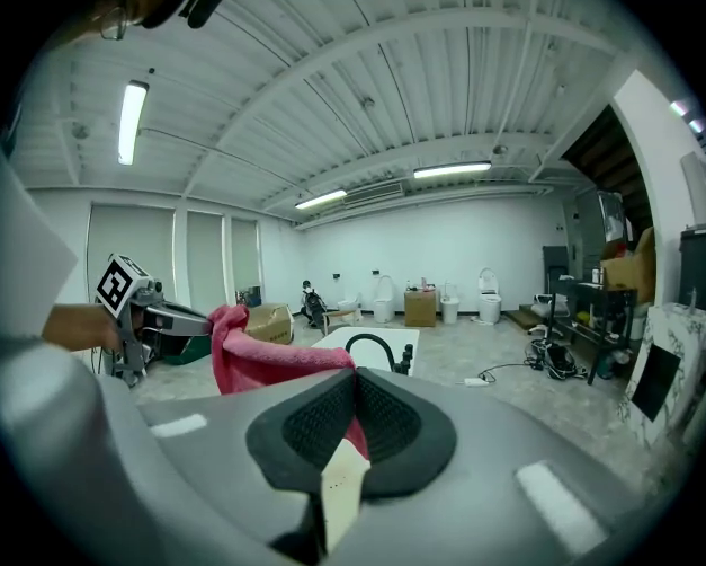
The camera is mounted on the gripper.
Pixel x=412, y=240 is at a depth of 388.6 centimeters.
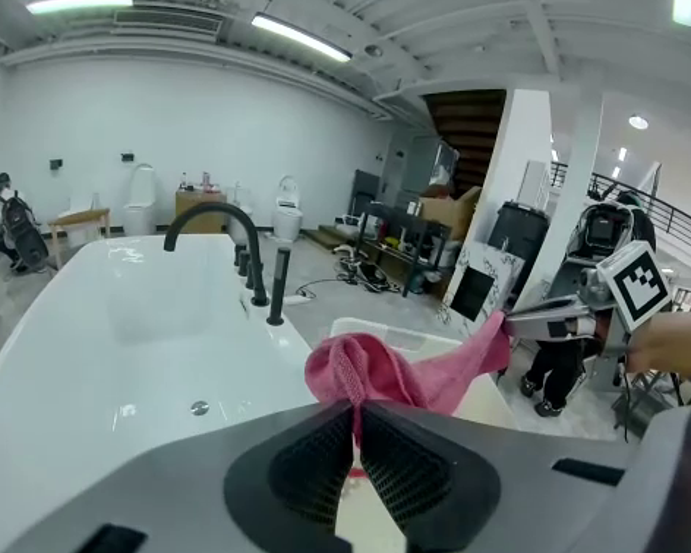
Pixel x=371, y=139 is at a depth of 441.9 centimeters.
